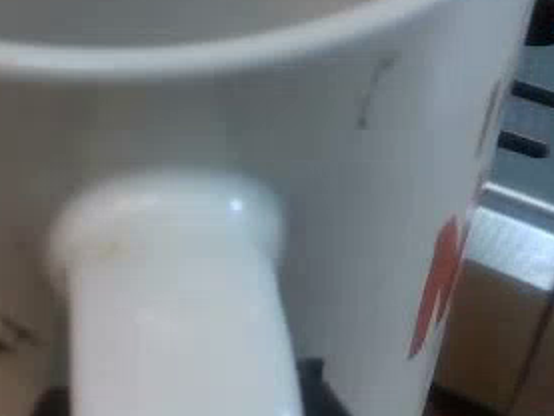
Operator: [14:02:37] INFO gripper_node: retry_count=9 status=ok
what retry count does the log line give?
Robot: the log gives a retry count of 9.
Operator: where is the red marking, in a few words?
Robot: on the side of the mug, right of its handle
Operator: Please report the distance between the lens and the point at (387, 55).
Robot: About 0.11 m
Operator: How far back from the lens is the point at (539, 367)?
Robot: About 0.25 m
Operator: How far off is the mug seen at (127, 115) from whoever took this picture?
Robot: About 0.10 m
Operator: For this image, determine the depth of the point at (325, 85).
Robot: About 0.10 m
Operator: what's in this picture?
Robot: it's a blurry close-up of a white mug with its handle facing the camera, some red and dark markings on its side, and a metallic surface with dark slots in the background.
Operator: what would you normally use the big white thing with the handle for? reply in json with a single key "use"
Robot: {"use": "holding drinks like coffee or tea"}
